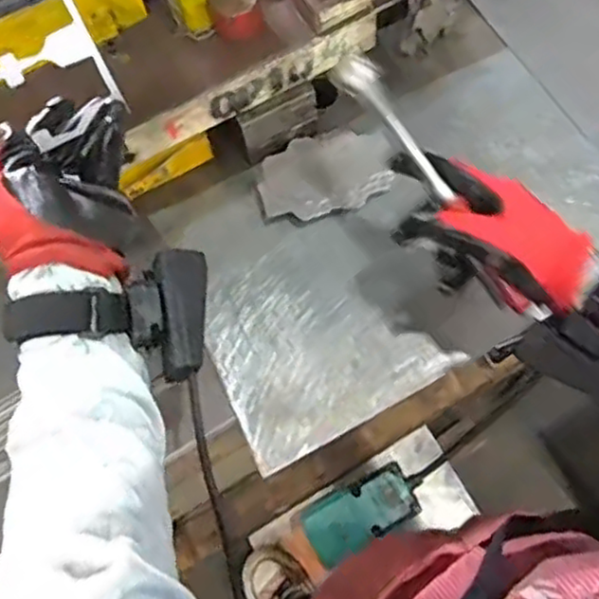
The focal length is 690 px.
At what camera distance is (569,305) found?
0.448 meters

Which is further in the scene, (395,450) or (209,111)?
(395,450)

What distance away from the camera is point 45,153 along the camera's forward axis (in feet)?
1.474

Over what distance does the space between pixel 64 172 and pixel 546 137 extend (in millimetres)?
457

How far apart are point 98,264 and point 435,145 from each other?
38.3cm

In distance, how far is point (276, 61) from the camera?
21.80 inches

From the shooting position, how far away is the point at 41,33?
517 millimetres

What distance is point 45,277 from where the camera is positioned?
1.245 feet

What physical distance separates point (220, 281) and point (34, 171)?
254mm

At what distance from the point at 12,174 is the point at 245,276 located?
0.268m

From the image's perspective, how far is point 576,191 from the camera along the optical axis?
25.20 inches

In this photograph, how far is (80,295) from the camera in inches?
14.92

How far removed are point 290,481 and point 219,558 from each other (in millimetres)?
176

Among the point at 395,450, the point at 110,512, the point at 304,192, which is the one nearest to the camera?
the point at 110,512

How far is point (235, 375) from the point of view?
23.87 inches

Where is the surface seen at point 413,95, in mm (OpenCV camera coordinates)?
(117, -210, 671)

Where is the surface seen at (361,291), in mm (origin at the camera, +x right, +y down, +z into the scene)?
(57, -11, 630)

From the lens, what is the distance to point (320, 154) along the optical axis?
0.646 m

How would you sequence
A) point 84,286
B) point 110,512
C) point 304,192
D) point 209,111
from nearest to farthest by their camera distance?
point 110,512 < point 84,286 < point 209,111 < point 304,192

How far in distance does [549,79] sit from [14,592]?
623 mm

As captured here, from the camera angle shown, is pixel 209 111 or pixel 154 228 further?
pixel 154 228

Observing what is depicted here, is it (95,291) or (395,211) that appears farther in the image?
(395,211)

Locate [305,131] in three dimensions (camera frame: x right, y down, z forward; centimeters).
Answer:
(0.6, -16.6, 65.0)
